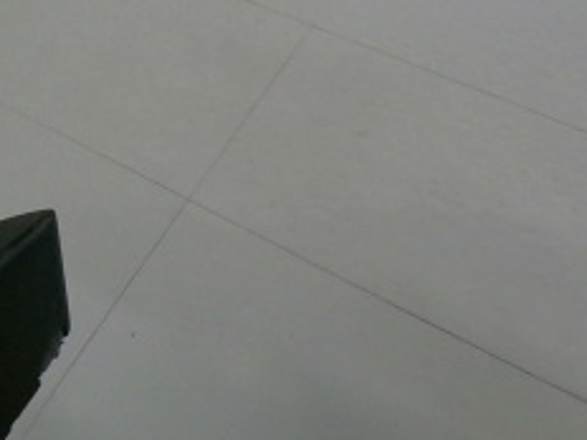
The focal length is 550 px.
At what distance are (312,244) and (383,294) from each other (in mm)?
29

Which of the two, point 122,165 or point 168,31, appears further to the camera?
point 168,31

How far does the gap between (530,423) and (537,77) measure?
0.129 meters

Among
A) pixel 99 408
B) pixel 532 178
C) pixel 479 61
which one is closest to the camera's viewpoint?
pixel 99 408

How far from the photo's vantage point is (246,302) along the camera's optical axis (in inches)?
7.05

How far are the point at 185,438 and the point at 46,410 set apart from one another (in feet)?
0.143

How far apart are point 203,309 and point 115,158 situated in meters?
0.068

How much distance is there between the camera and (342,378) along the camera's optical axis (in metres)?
0.169

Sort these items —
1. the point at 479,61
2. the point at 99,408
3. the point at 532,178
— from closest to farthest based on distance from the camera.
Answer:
the point at 99,408 < the point at 532,178 < the point at 479,61

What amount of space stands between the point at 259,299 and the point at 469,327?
6.7 cm

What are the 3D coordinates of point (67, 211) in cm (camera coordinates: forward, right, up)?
(19.4, -8.0, 0.3)

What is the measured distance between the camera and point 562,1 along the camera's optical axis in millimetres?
230

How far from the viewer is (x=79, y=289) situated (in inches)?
7.16

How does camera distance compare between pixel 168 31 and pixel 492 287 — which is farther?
pixel 168 31

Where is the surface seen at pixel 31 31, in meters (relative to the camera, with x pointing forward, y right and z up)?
(0.229, -0.112, 0.081)

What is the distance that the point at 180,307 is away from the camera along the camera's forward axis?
0.587ft

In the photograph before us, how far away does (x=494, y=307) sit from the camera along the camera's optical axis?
0.581 ft

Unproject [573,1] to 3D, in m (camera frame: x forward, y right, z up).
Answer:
(0.230, 0.118, 0.093)

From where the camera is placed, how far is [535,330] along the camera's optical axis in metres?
0.174

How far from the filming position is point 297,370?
0.170 meters

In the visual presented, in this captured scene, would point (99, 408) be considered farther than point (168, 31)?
No

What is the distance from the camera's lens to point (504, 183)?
19.5 cm

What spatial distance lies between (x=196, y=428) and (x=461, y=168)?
0.125m
